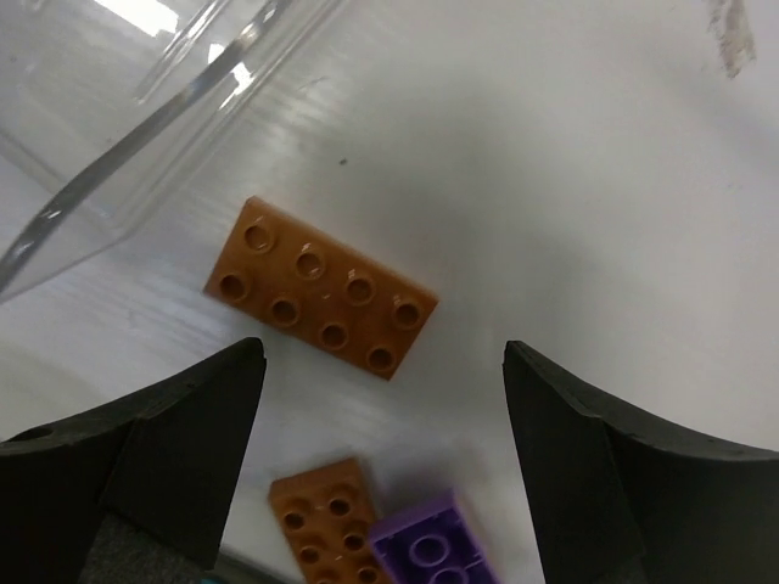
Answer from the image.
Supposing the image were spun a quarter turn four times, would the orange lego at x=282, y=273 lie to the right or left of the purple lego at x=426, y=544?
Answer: left
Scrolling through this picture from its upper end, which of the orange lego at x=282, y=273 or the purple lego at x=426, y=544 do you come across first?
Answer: the orange lego
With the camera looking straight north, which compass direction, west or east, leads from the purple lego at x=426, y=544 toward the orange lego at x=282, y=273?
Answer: west
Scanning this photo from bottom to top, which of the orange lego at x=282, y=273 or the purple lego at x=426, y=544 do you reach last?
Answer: the orange lego
